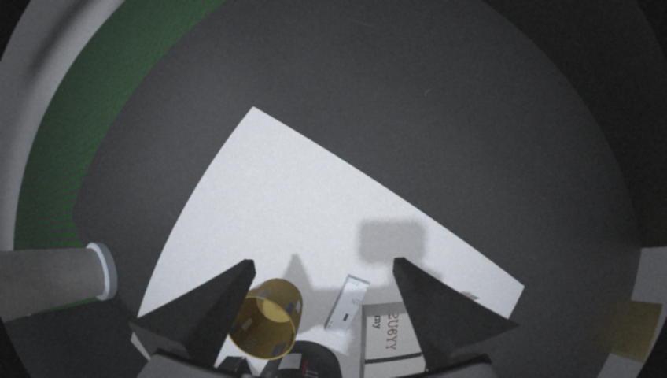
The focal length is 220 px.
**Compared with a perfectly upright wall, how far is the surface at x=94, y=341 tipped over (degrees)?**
0

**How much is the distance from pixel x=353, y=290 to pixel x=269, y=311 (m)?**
0.090

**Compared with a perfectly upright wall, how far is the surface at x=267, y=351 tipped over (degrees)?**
0

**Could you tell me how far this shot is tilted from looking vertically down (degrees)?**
9

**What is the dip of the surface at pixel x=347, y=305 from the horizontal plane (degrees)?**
0

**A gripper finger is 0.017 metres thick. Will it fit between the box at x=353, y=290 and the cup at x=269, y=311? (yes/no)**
Yes

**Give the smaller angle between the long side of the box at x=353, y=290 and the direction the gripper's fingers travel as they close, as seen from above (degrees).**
66

